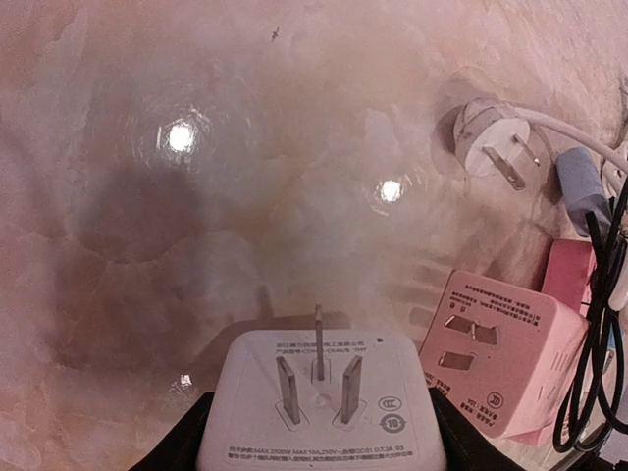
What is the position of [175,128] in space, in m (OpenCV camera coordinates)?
(-0.044, -0.034, 0.100)

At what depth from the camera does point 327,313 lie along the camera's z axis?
0.433 feet

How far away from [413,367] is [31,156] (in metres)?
0.13

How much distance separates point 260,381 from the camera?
76 mm

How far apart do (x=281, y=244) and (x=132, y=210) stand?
0.169ft

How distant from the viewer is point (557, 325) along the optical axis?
106 mm

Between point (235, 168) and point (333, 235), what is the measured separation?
0.141 feet

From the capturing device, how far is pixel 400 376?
0.08 metres

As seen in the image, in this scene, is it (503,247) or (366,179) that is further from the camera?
(503,247)

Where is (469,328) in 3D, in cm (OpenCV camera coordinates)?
(6.7, 4.0, 13.6)

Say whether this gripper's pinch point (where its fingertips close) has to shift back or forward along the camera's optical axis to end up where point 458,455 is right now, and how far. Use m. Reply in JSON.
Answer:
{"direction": "back", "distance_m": 0.037}

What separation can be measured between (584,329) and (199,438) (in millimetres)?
159

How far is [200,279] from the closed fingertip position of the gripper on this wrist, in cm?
5.6

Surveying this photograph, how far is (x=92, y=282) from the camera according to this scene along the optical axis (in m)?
0.10

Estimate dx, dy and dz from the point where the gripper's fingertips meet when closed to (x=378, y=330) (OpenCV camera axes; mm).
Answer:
(26, -10, 49)

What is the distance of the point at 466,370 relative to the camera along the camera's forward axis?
12.9 centimetres

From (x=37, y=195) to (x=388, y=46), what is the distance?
141mm

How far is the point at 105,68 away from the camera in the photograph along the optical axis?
87 millimetres

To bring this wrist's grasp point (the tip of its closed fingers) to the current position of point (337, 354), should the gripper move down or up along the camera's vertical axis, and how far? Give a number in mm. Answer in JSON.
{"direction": "up", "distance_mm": 21}

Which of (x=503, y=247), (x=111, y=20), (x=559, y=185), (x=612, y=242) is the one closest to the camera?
(x=111, y=20)

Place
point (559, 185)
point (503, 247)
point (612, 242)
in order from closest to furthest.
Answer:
point (612, 242)
point (503, 247)
point (559, 185)

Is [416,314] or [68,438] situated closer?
[68,438]

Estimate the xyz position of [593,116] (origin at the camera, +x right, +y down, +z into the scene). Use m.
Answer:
(0.241, -0.104, 0.220)

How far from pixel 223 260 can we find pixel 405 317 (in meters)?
0.09

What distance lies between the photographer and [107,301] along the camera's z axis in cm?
9.8

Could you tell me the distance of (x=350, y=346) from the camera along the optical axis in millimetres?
85
